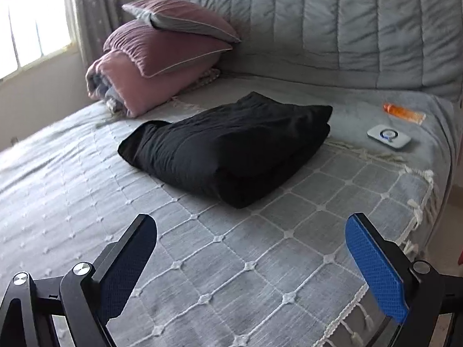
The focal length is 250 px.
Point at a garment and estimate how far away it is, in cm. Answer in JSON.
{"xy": [233, 153], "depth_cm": 36.1}
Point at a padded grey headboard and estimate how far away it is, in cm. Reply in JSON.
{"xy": [353, 2], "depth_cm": 64.4}
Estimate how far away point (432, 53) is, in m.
0.520
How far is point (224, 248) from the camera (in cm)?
33.0
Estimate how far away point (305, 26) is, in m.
0.793
